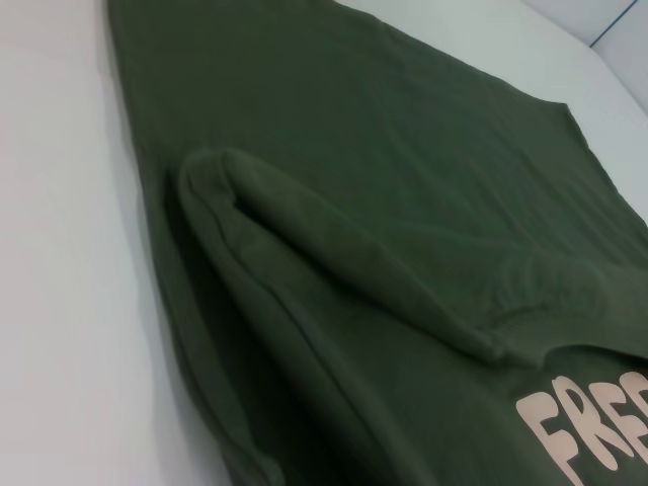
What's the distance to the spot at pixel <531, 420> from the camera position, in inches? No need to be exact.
I'd say 11 inches.
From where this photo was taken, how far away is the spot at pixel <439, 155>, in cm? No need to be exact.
The spot at pixel <439, 155> sits about 43 centimeters away.
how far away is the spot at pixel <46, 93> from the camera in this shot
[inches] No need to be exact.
Looks like 10 inches.
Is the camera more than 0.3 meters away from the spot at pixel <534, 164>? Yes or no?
Yes.
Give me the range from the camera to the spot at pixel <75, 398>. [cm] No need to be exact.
Maybe 18 centimeters.
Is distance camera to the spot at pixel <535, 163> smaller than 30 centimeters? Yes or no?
No.
